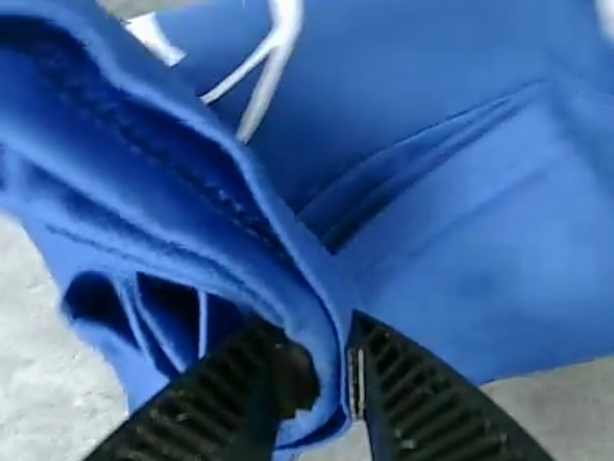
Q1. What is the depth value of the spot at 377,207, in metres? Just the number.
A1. 0.213

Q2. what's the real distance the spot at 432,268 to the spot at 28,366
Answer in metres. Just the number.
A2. 0.143

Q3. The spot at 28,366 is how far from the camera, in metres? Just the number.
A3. 0.253

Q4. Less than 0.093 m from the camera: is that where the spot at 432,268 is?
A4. no

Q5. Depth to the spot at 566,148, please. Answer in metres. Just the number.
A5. 0.207

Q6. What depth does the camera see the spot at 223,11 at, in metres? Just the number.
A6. 0.203

